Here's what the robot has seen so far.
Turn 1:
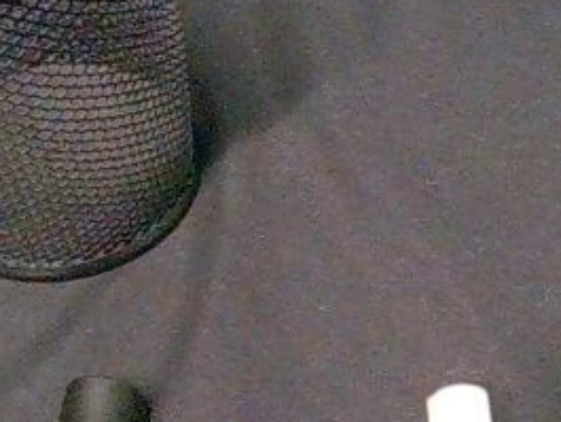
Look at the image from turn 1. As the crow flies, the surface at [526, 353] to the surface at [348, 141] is 90 mm.
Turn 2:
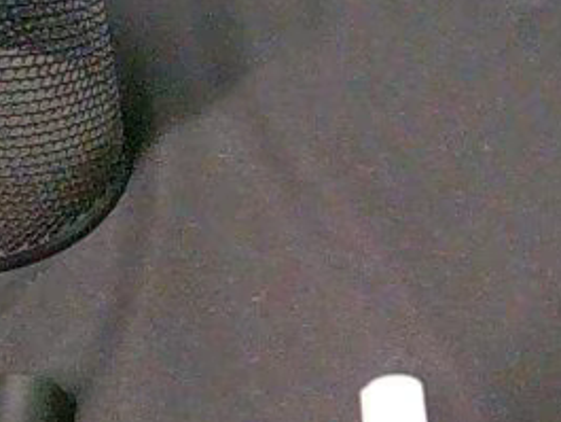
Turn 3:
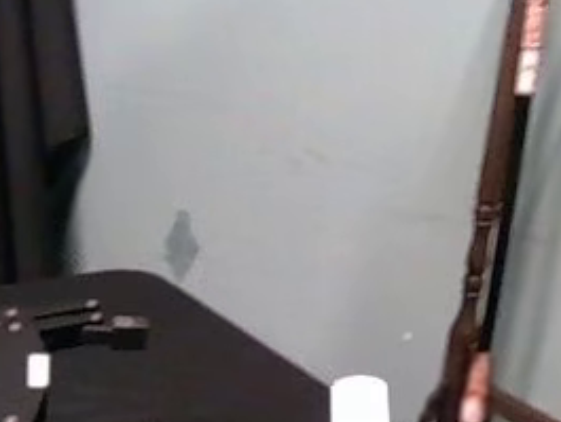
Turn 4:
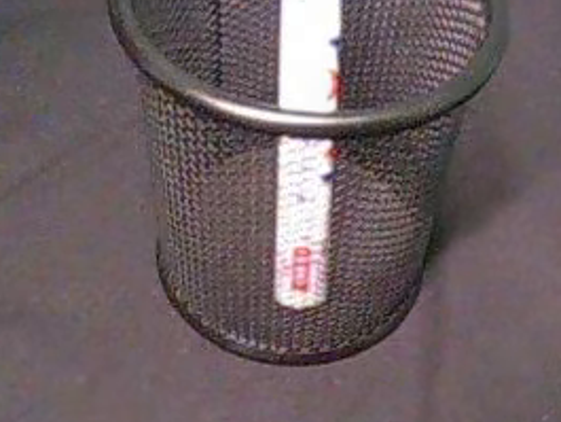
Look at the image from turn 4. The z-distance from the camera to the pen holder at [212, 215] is 201 mm.
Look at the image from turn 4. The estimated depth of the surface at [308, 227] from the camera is 197 mm.
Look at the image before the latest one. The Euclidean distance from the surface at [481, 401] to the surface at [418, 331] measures 148 mm.
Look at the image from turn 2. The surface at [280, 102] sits 270 mm from the camera.
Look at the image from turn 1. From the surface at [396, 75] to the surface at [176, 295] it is 112 mm.
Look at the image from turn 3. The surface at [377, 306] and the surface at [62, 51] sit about 549 mm from each other.
